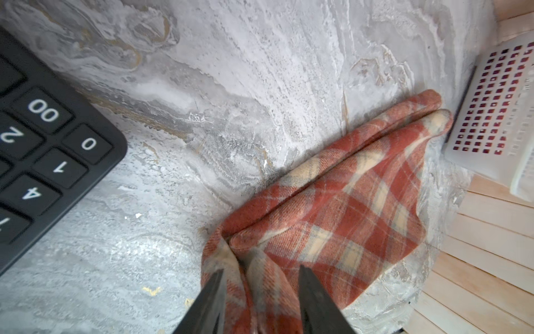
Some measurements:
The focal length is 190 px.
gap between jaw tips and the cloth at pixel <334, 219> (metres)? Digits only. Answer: 0.163
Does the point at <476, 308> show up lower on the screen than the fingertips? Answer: yes
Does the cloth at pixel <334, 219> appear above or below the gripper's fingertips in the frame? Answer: above
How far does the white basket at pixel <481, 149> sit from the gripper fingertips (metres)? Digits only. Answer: 0.429
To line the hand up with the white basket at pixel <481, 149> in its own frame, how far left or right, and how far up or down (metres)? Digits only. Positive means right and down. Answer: (0.363, 0.020)
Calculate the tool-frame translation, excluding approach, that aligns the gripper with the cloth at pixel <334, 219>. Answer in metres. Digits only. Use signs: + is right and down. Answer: (0.090, 0.067)
